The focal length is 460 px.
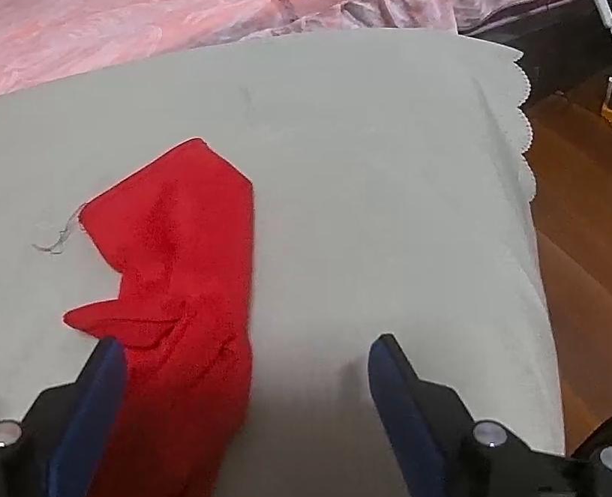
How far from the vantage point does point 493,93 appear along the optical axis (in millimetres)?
276

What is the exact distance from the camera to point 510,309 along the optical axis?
0.16m

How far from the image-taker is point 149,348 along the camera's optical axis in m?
0.16

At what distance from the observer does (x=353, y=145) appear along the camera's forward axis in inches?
9.24

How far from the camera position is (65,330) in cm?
17.9

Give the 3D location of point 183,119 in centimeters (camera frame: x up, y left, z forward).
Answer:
(7.9, 7.4, 26.8)

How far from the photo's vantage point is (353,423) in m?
0.14

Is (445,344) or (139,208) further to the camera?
(139,208)

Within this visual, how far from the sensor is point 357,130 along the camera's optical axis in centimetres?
24.2

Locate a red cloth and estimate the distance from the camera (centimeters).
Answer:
(179,339), 15.7 centimeters

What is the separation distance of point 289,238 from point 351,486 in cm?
10.7

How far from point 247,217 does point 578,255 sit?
2.574ft

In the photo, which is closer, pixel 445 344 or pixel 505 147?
pixel 445 344

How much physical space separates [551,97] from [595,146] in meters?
0.21

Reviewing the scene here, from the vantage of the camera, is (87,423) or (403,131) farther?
(403,131)

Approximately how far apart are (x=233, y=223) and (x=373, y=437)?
4.26 inches

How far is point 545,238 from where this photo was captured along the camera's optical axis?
0.80 metres

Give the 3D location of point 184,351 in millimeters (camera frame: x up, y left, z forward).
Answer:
(-36, 42, 154)
